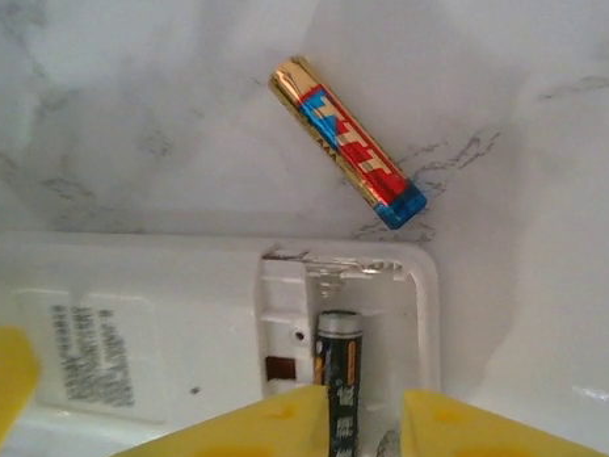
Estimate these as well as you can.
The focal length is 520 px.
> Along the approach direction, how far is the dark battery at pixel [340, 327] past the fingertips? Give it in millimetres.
About 20 mm, forward only.
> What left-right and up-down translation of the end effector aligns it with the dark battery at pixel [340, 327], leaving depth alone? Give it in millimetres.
Shift it 5 mm left and 4 mm up.
